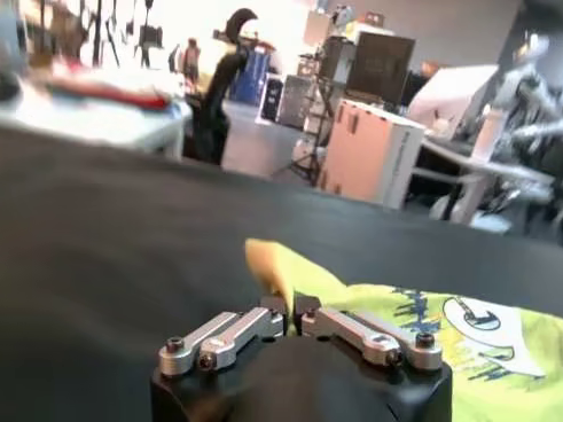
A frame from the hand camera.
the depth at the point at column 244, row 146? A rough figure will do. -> 4.24 m
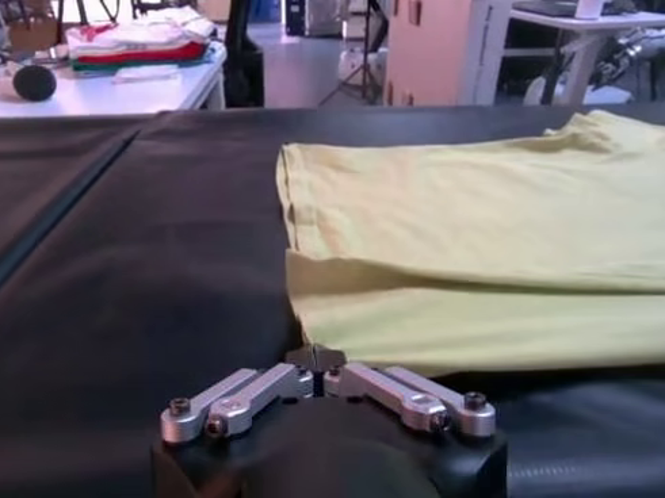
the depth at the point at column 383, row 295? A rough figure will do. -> 0.29 m
